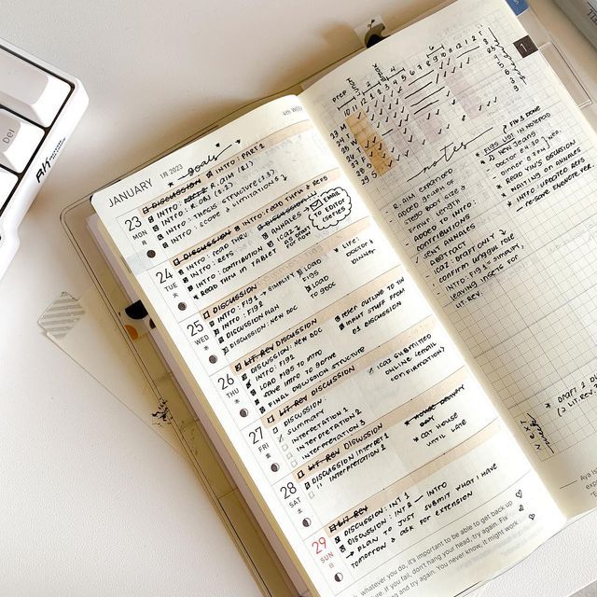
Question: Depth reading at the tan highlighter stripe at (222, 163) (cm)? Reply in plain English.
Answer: About 42.2 cm.

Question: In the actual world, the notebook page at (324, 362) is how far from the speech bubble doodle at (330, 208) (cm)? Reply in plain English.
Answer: They're about 5.8 cm apart.

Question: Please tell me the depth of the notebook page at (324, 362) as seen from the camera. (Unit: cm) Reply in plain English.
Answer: Roughly 41.3 cm from the viewpoint.

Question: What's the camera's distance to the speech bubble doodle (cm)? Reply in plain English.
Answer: Close to 41.8 cm.

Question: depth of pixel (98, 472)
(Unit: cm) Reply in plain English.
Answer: 42.7 cm.

